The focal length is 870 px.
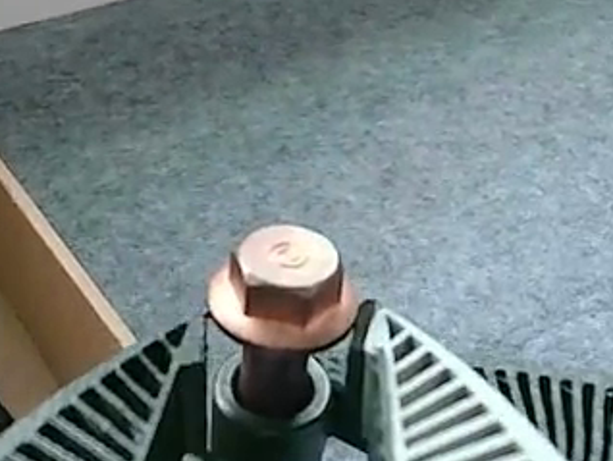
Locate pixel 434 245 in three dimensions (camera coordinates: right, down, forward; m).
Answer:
(0.051, 0.006, 0.352)

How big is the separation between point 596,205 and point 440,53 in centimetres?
12.0

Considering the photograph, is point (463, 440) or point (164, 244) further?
point (164, 244)

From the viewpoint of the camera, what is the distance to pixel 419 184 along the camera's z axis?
0.375 meters

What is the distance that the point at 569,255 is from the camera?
1.175 feet

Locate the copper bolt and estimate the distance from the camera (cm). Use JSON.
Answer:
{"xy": [290, 284], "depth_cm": 10.9}

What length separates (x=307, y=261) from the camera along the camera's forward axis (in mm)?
112

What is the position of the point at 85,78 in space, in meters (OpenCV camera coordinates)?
(-0.101, -0.070, 0.392)

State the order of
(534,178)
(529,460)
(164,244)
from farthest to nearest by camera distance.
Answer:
(534,178)
(164,244)
(529,460)

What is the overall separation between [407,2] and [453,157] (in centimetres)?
13.7

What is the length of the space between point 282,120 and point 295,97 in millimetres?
19

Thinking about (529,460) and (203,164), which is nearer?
(529,460)

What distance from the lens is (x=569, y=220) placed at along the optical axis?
1.224 ft

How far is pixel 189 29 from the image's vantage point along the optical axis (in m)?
0.434

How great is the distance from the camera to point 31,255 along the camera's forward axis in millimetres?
230

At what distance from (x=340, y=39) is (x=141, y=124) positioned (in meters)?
0.127

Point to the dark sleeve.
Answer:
[270, 442]

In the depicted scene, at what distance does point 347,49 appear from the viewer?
17.44 inches

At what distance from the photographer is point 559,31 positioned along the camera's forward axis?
0.492m
